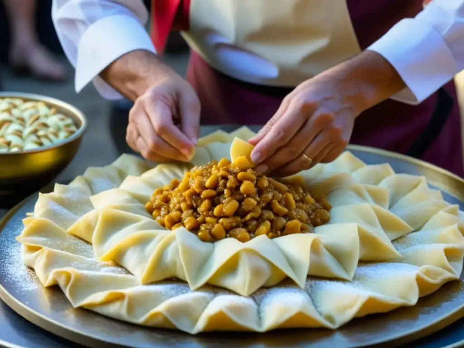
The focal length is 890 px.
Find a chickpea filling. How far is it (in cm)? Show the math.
Location: (235, 204)
Edges: (151, 198), (329, 210)
Span in pixels = sqrt((329 - 151)**2 + (210 - 198)**2) = 178 px
Actual span ~ 21.7 cm
Distance from the camera = focal length * actual span / span in pixels = 890 * 21.7 / 178 = 108.5 cm
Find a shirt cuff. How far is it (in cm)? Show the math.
Location: (417, 58)
Edges: (397, 23), (435, 91)
Span in pixels = sqrt((435 - 397)**2 + (91 - 23)**2) = 78 px
Actual span ~ 10.7 cm
Distance from the camera = focal length * actual span / span in pixels = 890 * 10.7 / 78 = 122.1 cm
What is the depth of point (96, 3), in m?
1.351
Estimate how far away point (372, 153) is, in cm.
133.1
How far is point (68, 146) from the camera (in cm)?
120.1
